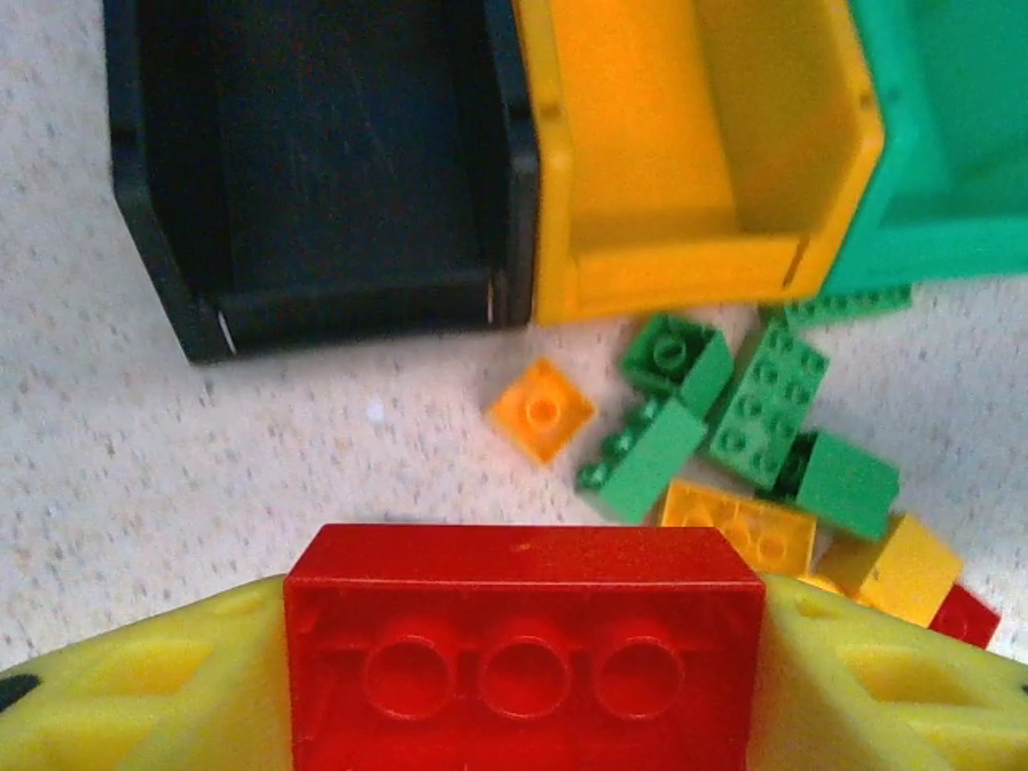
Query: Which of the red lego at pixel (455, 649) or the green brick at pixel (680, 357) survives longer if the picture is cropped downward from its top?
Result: the red lego
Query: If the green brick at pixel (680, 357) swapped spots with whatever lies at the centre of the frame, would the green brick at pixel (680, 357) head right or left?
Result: left
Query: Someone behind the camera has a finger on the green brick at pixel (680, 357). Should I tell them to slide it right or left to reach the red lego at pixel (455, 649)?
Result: left
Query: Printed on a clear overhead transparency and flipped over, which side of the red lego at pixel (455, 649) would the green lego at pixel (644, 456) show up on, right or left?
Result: left
